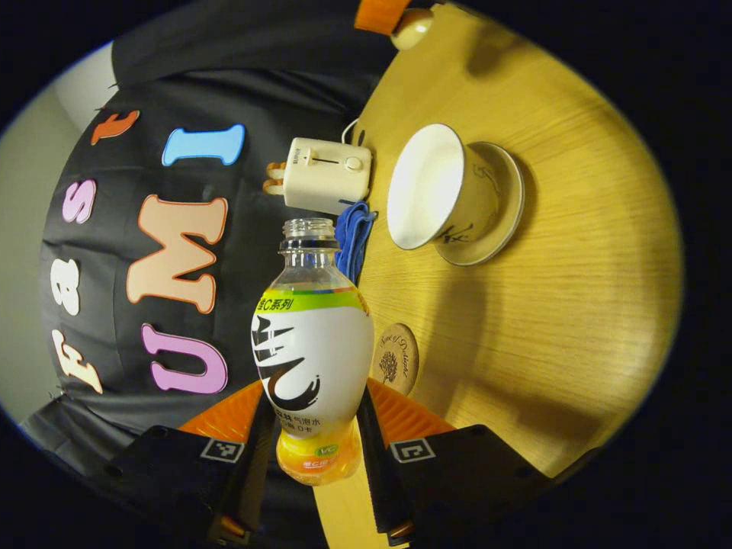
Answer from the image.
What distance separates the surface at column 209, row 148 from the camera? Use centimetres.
~54.7 centimetres.

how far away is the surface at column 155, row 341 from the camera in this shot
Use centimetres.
~49.2 centimetres.

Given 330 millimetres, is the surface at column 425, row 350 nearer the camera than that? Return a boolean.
True

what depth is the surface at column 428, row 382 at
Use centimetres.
~17.2 centimetres.

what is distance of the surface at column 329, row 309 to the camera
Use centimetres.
~9.6 centimetres.

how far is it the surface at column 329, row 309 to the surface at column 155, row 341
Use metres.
~0.743 metres.

